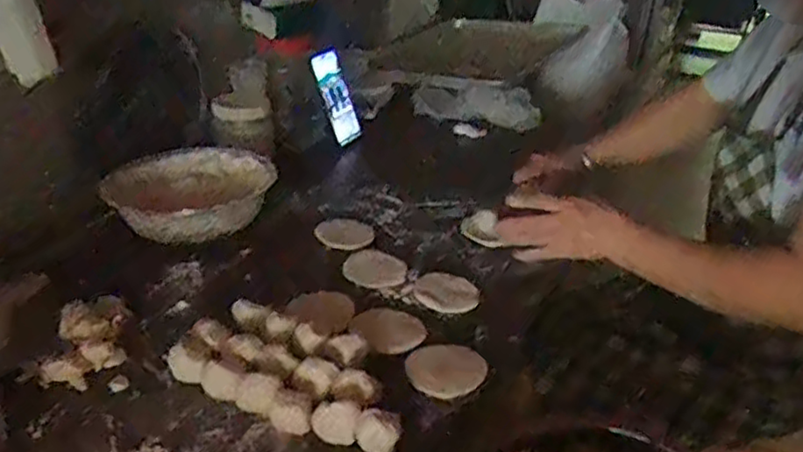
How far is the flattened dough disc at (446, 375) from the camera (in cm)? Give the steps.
Edges: (405, 372), (488, 372)
True span: about 8.4 cm
Span in the image = 488 - 405 = 83 px
Focal length: about 700 px
Depth = focal length * true span / span in the image = 700 * 8.4 / 83 = 70.8 cm
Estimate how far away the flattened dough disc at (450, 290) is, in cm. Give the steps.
Edges: (413, 284), (479, 303)
True span: about 8.2 cm
Span in the image = sqrt((479 - 413)^2 + (303 - 284)^2) = 69 px
Depth = focal length * true span / span in the image = 700 * 8.2 / 69 = 83.2 cm
